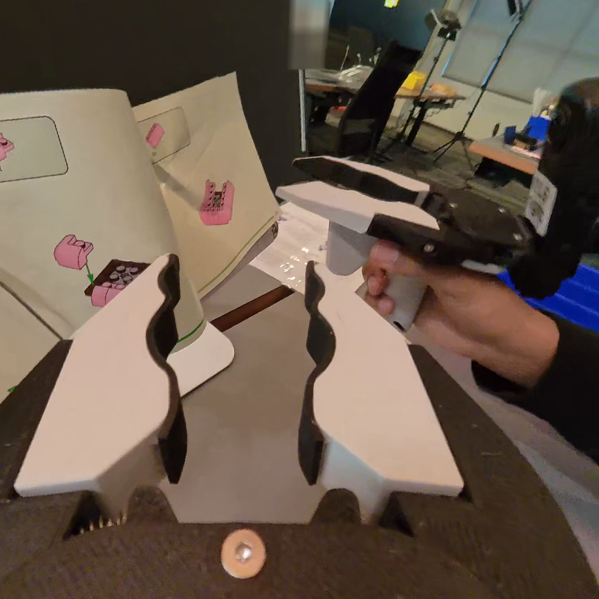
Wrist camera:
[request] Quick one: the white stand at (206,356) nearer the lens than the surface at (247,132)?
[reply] no
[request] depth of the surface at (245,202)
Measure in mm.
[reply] about 258 millimetres
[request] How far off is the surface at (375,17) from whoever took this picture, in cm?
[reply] about 499.3 centimetres
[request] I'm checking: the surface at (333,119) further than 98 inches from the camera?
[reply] yes
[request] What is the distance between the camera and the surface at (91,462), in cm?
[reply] about 6.1 centimetres
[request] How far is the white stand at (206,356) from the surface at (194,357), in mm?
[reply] about 13 millimetres
